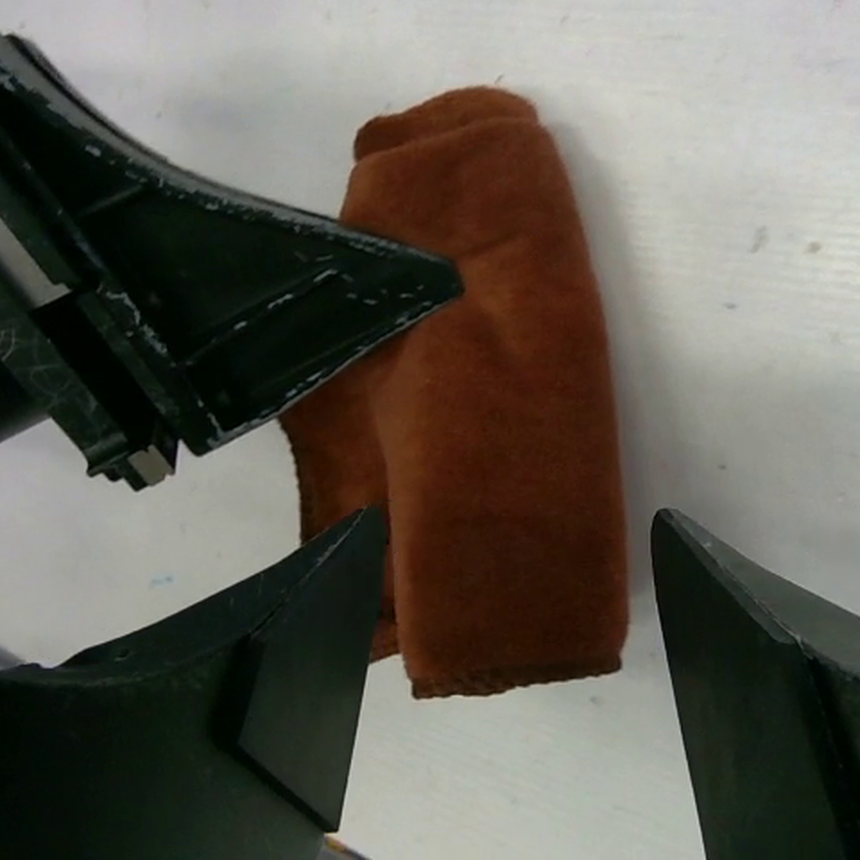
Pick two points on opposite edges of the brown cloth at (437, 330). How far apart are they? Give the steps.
Physical size ≈ 16.0 cm
Edge pixels: (411, 110), (482, 694)
Size in the image = sqrt((482 - 411)^2 + (694 - 110)^2) = 588 px
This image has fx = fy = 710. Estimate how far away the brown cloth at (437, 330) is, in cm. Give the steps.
Depth = focal length * physical size / size in the image = 710 * 16.0 / 588 = 19.3 cm
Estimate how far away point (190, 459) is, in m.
0.312
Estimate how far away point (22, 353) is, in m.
0.147
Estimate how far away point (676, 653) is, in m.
0.129
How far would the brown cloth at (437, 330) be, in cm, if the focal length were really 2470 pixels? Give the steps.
Depth = focal length * physical size / size in the image = 2470 * 16.0 / 588 = 67.2 cm
